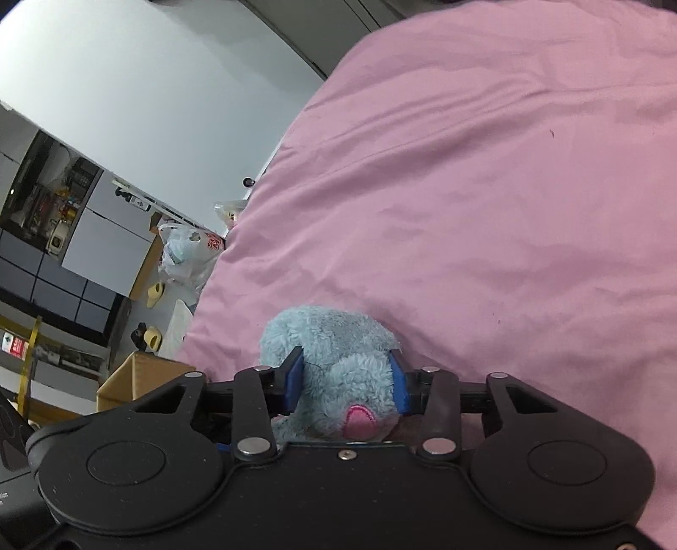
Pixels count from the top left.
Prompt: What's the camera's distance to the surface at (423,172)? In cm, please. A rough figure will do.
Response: It's roughly 22 cm from the lens.

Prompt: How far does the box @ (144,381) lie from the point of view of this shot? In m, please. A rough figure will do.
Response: 0.24 m or so.

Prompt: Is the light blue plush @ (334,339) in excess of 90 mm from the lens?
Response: yep

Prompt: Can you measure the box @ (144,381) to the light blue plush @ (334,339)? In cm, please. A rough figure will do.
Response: Approximately 22 cm.

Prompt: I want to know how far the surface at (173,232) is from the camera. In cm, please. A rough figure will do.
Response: Maybe 120 cm.

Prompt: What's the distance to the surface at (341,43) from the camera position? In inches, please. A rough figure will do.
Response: Maybe 41 in.

